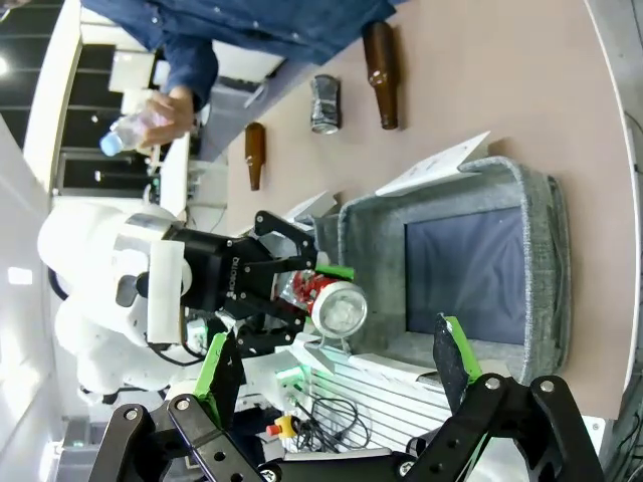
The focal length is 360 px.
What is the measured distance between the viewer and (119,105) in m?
4.685

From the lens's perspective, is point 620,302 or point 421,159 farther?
point 421,159

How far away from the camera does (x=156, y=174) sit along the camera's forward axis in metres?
4.784

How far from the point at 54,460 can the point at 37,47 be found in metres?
5.544

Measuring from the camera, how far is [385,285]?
1.767 feet

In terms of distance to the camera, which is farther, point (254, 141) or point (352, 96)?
point (254, 141)

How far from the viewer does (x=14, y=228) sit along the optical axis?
296.9 centimetres

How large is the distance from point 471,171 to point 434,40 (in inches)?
10.80

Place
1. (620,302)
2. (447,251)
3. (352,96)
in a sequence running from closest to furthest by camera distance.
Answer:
(620,302) → (447,251) → (352,96)

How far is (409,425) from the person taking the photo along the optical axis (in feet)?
2.332

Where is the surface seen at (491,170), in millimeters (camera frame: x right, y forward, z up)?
(170, 335, 77)

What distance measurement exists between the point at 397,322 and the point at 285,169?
513 millimetres

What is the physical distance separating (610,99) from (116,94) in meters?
5.930

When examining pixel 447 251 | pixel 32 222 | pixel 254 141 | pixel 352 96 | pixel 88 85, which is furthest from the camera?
pixel 88 85

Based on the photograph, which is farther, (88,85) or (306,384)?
(88,85)

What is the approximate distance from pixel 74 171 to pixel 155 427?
5855 mm

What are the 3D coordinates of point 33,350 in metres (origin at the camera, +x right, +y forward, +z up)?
(-3.445, 3.299, -1.245)

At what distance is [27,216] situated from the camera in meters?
3.435

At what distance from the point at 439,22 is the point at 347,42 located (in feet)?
0.985

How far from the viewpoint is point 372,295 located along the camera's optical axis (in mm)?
537

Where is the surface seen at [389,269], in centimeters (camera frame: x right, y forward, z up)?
(10.1, 53.8, -3.3)

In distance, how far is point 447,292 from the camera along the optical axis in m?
0.470

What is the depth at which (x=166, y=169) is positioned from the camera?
261.4 centimetres
